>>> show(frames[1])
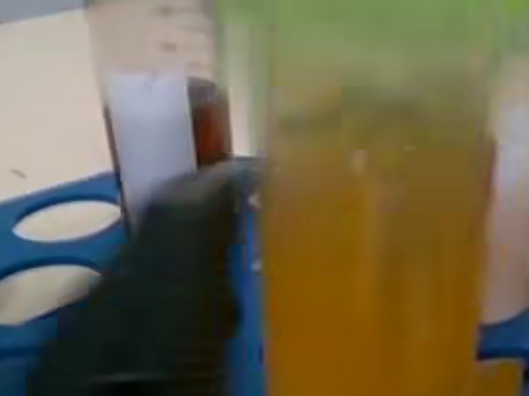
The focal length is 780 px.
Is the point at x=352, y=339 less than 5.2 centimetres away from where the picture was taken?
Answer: no
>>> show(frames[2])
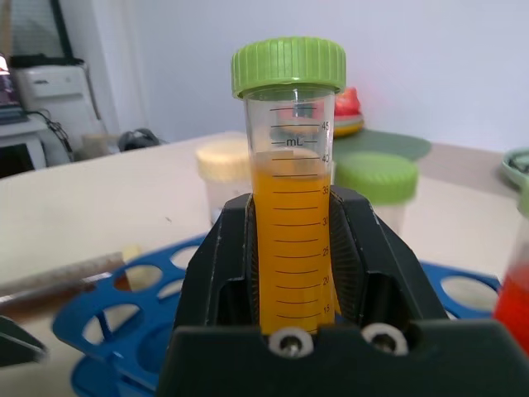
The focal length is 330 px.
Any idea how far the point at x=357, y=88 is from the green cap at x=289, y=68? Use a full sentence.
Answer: The point at x=357, y=88 and the green cap at x=289, y=68 are 63.8 centimetres apart.
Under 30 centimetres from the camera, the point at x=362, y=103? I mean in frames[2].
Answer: no
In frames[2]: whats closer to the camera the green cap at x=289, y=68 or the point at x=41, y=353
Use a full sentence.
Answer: Checking the green cap at x=289, y=68 against the point at x=41, y=353, the one with less depth is the green cap at x=289, y=68.
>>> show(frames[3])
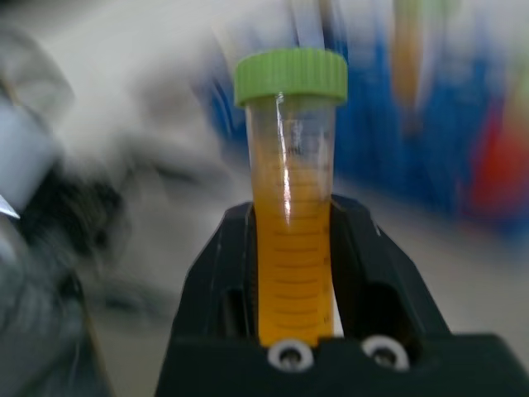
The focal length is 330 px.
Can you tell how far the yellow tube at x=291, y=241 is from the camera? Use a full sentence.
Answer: The estimated depth of the yellow tube at x=291, y=241 from the camera is 9.4 centimetres.
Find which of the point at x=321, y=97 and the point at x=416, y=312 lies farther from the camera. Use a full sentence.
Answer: Seen from the camera, of the point at x=321, y=97 and the point at x=416, y=312 the further one is the point at x=321, y=97.
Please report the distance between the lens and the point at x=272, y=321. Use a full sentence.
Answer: From the lens, the point at x=272, y=321 is about 9.9 centimetres away.
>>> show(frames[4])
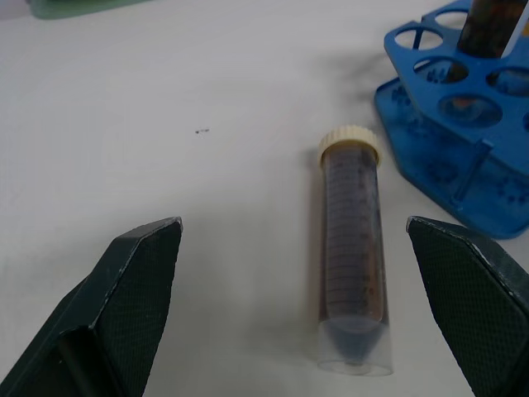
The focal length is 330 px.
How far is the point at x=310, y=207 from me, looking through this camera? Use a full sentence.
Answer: The point at x=310, y=207 has a depth from the camera of 18.3 centimetres.
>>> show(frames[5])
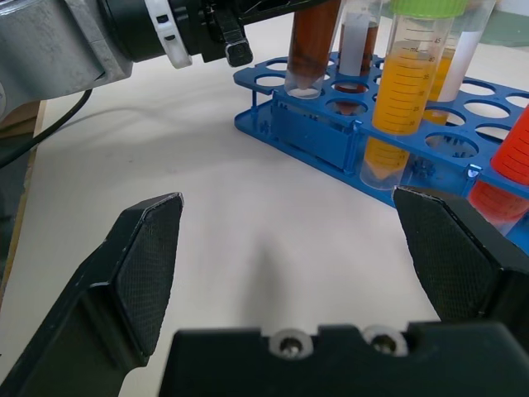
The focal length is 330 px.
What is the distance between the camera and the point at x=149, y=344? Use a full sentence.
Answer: Measured from the camera, the point at x=149, y=344 is 7.1 centimetres away.
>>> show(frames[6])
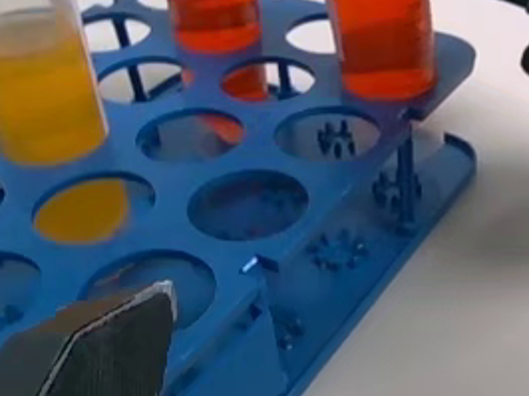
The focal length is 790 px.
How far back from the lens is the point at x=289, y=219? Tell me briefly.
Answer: The point at x=289, y=219 is at a depth of 18.9 centimetres.
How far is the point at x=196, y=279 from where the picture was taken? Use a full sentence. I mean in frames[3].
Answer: The photo places the point at x=196, y=279 at a depth of 6.7 centimetres.
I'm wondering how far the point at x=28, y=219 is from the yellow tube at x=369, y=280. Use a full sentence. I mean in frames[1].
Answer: Between the yellow tube at x=369, y=280 and the point at x=28, y=219, the distance is 16.2 centimetres.
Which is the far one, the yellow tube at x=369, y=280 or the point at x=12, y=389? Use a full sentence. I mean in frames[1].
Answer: Of the yellow tube at x=369, y=280 and the point at x=12, y=389, the one sitting further away is the point at x=12, y=389.
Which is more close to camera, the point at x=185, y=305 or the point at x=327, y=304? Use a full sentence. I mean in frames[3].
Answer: Between the point at x=327, y=304 and the point at x=185, y=305, the nearer to the camera turns out to be the point at x=185, y=305.
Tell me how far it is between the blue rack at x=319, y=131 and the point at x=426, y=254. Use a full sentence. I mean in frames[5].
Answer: The direct distance between the blue rack at x=319, y=131 and the point at x=426, y=254 works out to 14.4 centimetres.
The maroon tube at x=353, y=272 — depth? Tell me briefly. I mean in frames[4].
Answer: The depth of the maroon tube at x=353, y=272 is 12.9 centimetres.
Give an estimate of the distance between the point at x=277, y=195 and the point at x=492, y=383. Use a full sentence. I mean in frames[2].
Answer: The straight-line distance between the point at x=277, y=195 and the point at x=492, y=383 is 6.0 centimetres.
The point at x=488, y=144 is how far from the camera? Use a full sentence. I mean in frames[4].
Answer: The estimated depth of the point at x=488, y=144 from the camera is 13.6 centimetres.
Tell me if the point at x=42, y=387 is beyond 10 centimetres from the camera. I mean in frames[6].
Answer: no
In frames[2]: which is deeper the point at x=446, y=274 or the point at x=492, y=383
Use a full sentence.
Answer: Of the point at x=446, y=274 and the point at x=492, y=383, the one farther from the camera is the point at x=446, y=274.
